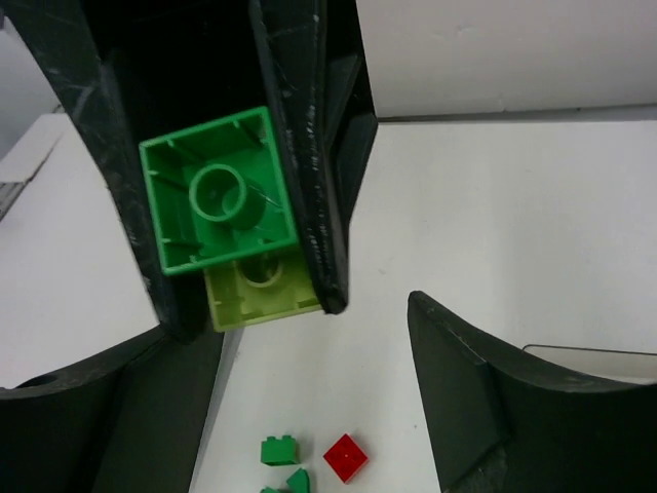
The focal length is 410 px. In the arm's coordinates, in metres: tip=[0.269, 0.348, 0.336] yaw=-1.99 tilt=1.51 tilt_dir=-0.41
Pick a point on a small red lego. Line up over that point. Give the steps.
Small red lego: at (345, 457)
Where the gripper would land: (316, 301)
Error right in the picture ≈ -0.023 m, ignoring height (the point only appears right of the landing spot because of the viewpoint)
Error up in the picture ≈ -0.003 m
Picture right, in the arm's axes = (cos(yaw), sin(yaw)) = (cos(-1.99), sin(-1.99)) = (-0.407, -0.913)
Picture up, in the arm's axes = (-sin(yaw), cos(yaw)) = (0.913, -0.407)
Move = error right × picture right + error up × picture up = -0.023 × (-0.407, -0.913) + (-0.003) × (0.913, -0.407) = (0.007, 0.022) m
New position = tip + move = (0.269, 0.348) + (0.007, 0.022) = (0.276, 0.370) m
Distance to move = √(0.007² + 0.022²) = 0.023 m
Lined up before the move (within 0.02 m)? 0.023 ≥ 0.02, so no
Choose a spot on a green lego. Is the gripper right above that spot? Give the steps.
Green lego: at (213, 175)
Where the gripper would land: (316, 301)
Error right in the picture ≈ -0.014 m
Error up in the picture ≈ -0.002 m
Picture right, in the arm's axes = (cos(yaw), sin(yaw)) = (cos(-1.99), sin(-1.99)) = (-0.407, -0.913)
Picture up, in the arm's axes = (-sin(yaw), cos(yaw)) = (0.913, -0.407)
Move = error right × picture right + error up × picture up = -0.014 × (-0.407, -0.913) + (-0.002) × (0.913, -0.407) = (0.004, 0.014) m
New position = tip + move = (0.269, 0.348) + (0.004, 0.014) = (0.273, 0.362) m
Distance to move = √(0.004² + 0.014²) = 0.015 m
Lined up (within 0.02 m)? 0.015 < 0.02, so yes
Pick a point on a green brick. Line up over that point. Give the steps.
Green brick: at (268, 287)
Where the gripper would land: (316, 301)
Error right in the picture ≈ -0.007 m
Error up in the picture ≈ -0.016 m, ignoring height (the point only appears above the landing spot because of the viewpoint)
Picture right, in the arm's axes = (cos(yaw), sin(yaw)) = (cos(-1.99), sin(-1.99)) = (-0.407, -0.913)
Picture up, in the arm's axes = (-sin(yaw), cos(yaw)) = (0.913, -0.407)
Move = error right × picture right + error up × picture up = -0.007 × (-0.407, -0.913) + (-0.016) × (0.913, -0.407) = (-0.012, 0.013) m
New position = tip + move = (0.269, 0.348) + (-0.012, 0.013) = (0.257, 0.361) m
Distance to move = √((-0.012)² + 0.013²) = 0.018 m
Lined up before the move (within 0.02 m)? 0.018 < 0.02, so yes
